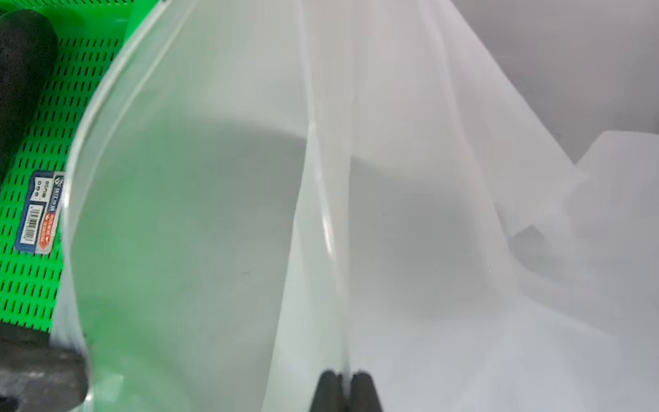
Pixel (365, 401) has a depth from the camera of 86 mm.
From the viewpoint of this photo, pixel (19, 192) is 313 mm away.
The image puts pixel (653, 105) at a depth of 217 mm.
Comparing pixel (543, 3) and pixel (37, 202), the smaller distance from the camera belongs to pixel (543, 3).
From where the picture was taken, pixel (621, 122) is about 221 mm away.
